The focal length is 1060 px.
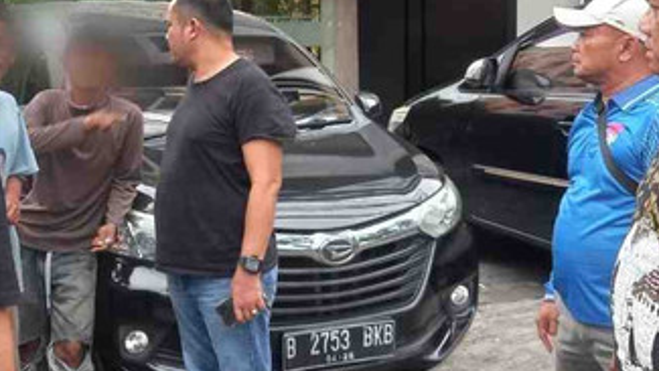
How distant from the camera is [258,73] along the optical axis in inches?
123

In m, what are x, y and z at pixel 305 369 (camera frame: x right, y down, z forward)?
(-0.09, 0.66, 3.78)

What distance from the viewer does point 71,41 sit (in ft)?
13.4

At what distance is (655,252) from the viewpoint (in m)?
1.90

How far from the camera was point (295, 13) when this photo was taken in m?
10.9

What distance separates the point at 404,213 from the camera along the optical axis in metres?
4.12

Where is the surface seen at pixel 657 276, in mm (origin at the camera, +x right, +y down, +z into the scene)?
(575, 161, 1885)

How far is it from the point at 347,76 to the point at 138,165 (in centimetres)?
798

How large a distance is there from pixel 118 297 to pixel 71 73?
821mm

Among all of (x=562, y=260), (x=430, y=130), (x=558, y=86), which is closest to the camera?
(x=562, y=260)

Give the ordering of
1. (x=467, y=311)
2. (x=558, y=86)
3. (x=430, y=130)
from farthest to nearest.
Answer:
1. (x=430, y=130)
2. (x=558, y=86)
3. (x=467, y=311)

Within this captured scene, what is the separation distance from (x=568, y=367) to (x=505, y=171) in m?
3.36

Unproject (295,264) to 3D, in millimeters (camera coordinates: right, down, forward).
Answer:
(-124, 284, 3789)

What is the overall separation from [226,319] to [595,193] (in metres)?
1.11

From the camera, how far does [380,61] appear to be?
11680 millimetres

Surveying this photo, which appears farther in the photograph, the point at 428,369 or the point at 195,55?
the point at 428,369

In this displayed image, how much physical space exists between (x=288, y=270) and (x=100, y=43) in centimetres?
114

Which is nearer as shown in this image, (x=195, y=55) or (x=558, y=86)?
(x=195, y=55)

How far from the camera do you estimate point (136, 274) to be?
3707mm

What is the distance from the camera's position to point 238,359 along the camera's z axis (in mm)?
3135

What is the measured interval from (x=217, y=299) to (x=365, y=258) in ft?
3.12

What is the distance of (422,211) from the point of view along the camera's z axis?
13.7 ft

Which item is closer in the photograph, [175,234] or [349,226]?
[175,234]
